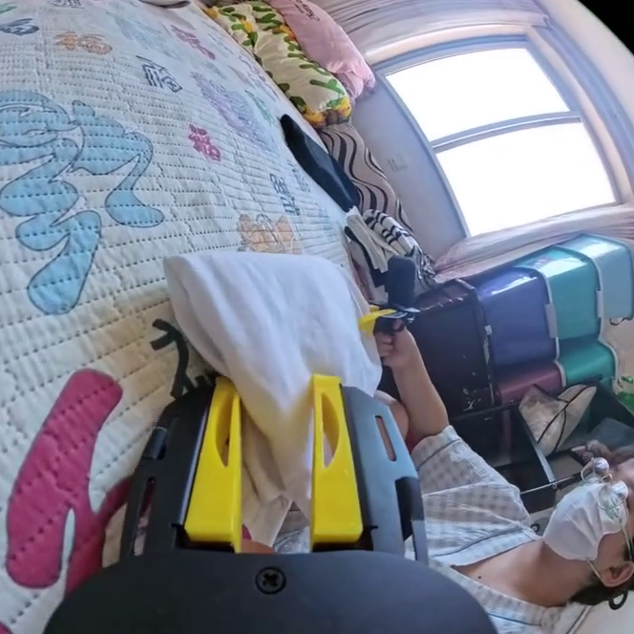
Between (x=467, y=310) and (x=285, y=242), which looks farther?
(x=467, y=310)

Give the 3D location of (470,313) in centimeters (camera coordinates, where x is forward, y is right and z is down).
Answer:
(110.8, 68.2, -3.8)

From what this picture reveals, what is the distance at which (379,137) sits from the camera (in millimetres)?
1536

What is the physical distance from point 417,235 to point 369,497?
1772 mm

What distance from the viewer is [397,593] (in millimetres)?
34

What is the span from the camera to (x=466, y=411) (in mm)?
1133

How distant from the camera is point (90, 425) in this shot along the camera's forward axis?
0.249ft

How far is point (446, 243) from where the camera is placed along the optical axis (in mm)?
1595

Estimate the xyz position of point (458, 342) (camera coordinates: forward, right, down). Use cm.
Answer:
(115.0, 65.4, 9.3)

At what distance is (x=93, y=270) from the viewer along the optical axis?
0.107 m

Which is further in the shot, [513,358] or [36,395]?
[513,358]

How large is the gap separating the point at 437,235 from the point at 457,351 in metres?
0.806

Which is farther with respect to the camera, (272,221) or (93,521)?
(272,221)

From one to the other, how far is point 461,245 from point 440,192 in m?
0.371

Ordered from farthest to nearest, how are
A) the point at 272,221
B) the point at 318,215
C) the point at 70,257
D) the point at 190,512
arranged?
the point at 318,215, the point at 272,221, the point at 70,257, the point at 190,512

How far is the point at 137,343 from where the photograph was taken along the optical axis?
0.116 metres

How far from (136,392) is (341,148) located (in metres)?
1.589

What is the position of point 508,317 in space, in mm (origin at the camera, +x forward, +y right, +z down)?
(1051, 858, -35)

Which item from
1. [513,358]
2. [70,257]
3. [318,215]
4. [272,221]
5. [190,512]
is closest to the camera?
[190,512]

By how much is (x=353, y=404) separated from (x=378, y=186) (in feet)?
4.952

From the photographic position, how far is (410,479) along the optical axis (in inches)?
2.77

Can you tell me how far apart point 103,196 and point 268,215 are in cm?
20.8

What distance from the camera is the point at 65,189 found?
0.331 ft
